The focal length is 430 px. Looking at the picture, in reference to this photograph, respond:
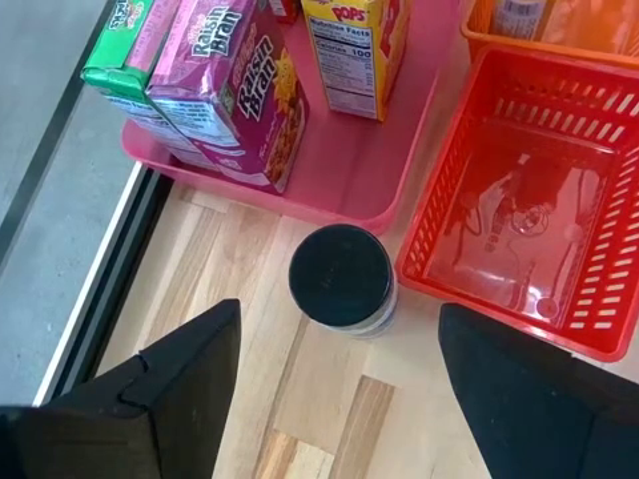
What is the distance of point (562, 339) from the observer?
0.22 m

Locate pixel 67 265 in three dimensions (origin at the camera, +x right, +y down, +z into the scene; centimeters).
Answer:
(-76.6, 7.9, 127.0)

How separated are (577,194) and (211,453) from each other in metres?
0.28

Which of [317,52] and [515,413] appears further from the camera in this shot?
[317,52]

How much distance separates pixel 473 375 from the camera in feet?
0.30

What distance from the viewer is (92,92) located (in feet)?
4.67

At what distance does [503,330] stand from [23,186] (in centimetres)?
166.4

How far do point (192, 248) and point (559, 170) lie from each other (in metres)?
0.26

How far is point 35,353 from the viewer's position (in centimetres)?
121.2

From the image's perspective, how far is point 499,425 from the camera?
0.268ft

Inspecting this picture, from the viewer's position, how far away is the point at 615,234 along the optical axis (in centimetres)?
24.8

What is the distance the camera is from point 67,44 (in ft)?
4.95

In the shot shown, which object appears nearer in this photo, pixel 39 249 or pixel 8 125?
pixel 39 249

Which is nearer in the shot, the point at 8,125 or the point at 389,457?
the point at 389,457

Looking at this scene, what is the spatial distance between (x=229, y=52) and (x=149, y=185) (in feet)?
0.52

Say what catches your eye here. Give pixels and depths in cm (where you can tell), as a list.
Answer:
- pink bran box (234, 87): 21.6 cm
- black-lidded jar (341, 278): 18.2 cm
- green carton (125, 60): 21.5 cm
- pink tray (397, 168)

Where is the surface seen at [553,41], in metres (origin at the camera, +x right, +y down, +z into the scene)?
(0.163, -0.139, 0.308)

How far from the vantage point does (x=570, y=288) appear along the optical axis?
26.5cm
